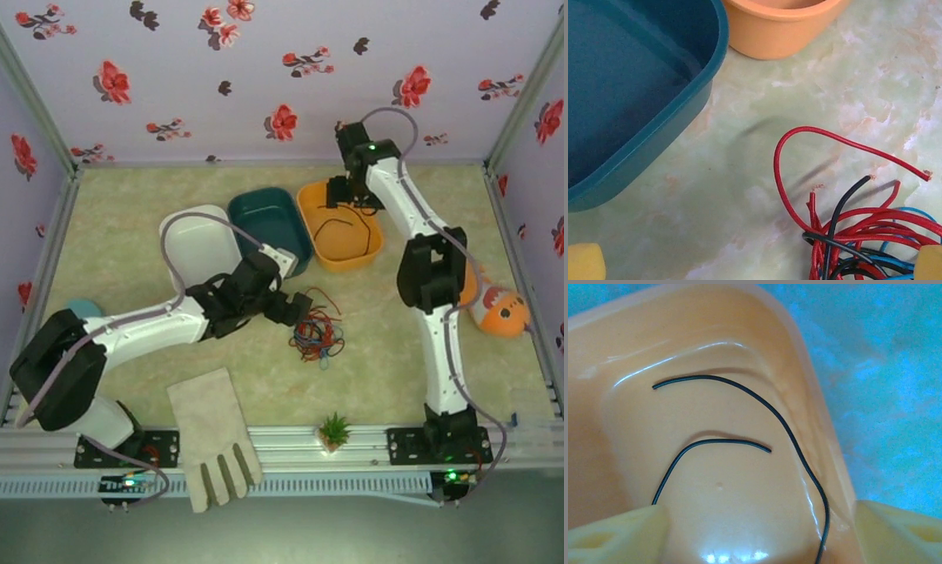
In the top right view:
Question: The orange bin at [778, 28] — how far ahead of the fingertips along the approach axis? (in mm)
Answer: about 137 mm

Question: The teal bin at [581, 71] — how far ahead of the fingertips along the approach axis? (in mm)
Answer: about 145 mm

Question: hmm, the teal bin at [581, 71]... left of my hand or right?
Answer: left

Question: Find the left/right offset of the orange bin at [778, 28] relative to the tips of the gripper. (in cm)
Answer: right: 1.1 cm

